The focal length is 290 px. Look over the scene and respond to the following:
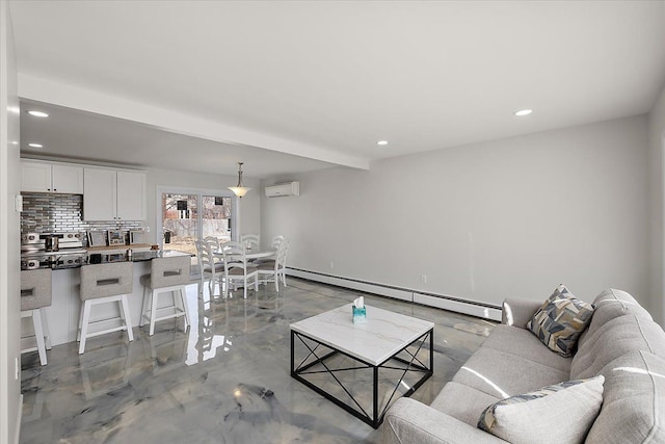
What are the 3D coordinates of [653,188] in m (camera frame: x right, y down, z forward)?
(3.02, -0.31, 2.76)

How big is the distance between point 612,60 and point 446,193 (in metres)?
2.49

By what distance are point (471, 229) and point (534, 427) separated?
345 centimetres

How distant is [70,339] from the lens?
3.20m

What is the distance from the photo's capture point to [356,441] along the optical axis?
180 cm

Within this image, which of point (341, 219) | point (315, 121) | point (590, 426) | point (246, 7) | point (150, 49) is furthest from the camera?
point (341, 219)

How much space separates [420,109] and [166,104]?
2.35 m

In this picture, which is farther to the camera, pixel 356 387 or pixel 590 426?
pixel 356 387

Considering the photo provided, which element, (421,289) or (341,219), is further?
(341,219)

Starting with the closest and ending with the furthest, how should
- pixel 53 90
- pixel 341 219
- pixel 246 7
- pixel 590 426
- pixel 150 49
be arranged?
pixel 590 426
pixel 246 7
pixel 150 49
pixel 53 90
pixel 341 219

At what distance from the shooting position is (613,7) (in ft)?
4.82

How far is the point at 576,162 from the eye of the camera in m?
3.31

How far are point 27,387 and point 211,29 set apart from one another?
307 centimetres

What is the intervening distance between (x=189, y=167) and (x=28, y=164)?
7.54ft

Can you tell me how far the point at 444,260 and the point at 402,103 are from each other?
2626 millimetres

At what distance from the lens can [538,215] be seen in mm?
3568

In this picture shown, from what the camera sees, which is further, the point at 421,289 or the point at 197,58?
the point at 421,289

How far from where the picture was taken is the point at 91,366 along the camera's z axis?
8.81 ft

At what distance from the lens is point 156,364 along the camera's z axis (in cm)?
272

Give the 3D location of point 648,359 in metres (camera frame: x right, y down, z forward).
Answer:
(1.22, 0.53, 1.13)

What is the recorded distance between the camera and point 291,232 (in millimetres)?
6906

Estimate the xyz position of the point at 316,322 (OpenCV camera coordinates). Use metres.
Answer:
(-0.14, 0.87, 2.53)

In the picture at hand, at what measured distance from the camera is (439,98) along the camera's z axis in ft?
8.28
